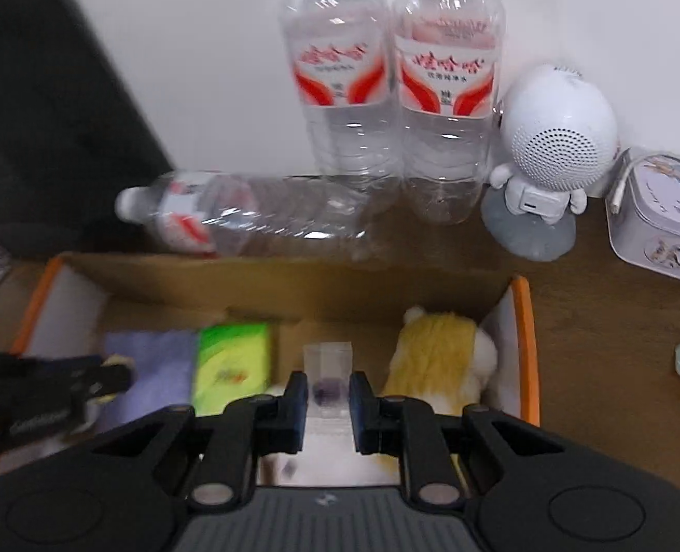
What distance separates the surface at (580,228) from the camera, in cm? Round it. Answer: approx. 28 cm
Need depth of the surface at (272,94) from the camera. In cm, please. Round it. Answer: approx. 29 cm
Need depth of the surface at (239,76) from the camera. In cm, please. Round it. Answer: approx. 27 cm
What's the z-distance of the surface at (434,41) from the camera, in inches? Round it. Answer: approx. 7 in
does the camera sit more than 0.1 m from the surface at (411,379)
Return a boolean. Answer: true
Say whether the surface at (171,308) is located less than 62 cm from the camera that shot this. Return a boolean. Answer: true
